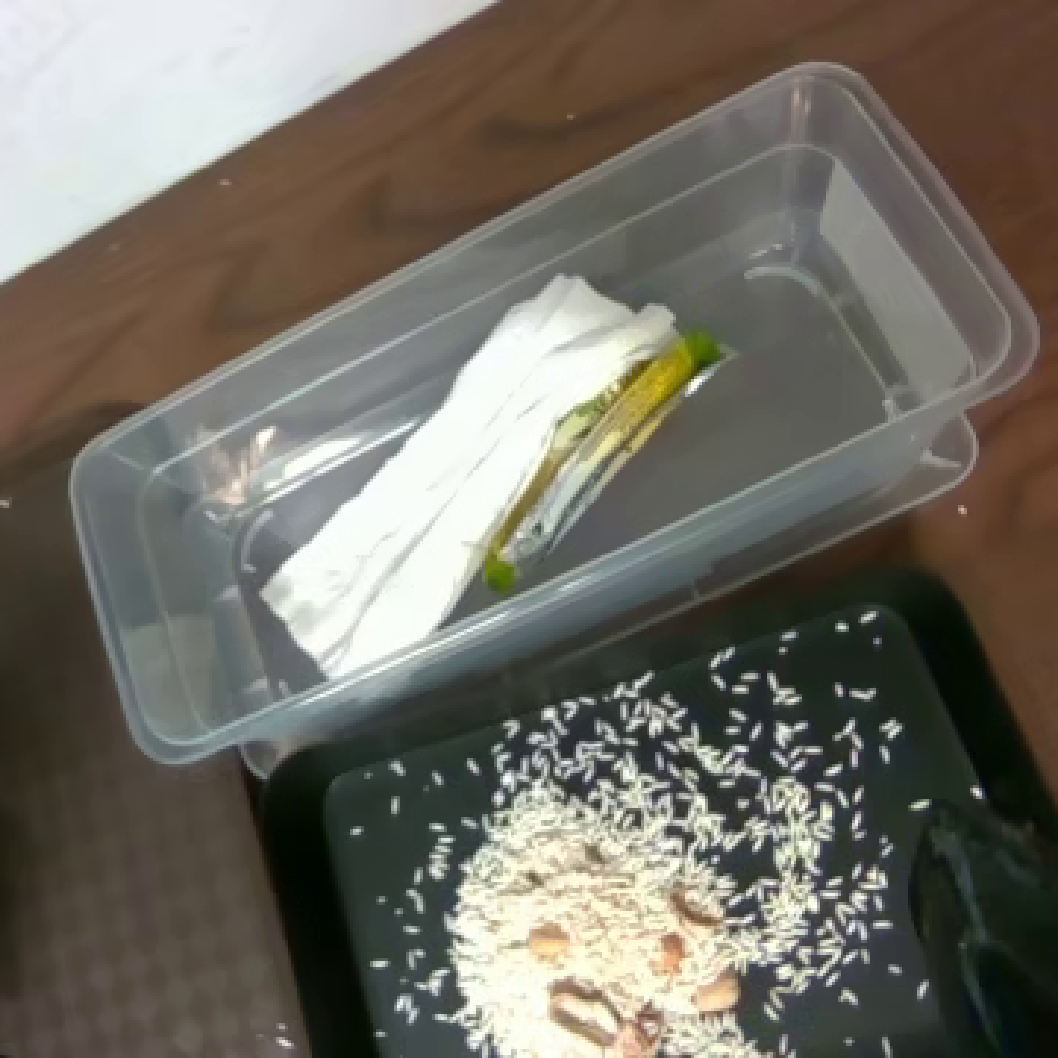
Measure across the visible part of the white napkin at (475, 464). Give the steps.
True span: about 19.6 cm
Opposite edges: (308, 653), (618, 304)
Apparent span = sqrt((618 - 308)^2 + (653 - 304)^2) = 467 px
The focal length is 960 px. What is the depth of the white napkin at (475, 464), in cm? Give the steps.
Depth = focal length * true span / apparent span = 960 * 19.6 / 467 = 40.3 cm
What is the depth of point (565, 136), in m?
0.459
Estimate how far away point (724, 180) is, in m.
0.354
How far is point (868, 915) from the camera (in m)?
0.340
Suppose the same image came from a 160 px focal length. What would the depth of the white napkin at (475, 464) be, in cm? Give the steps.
Depth = focal length * true span / apparent span = 160 * 19.6 / 467 = 6.7 cm
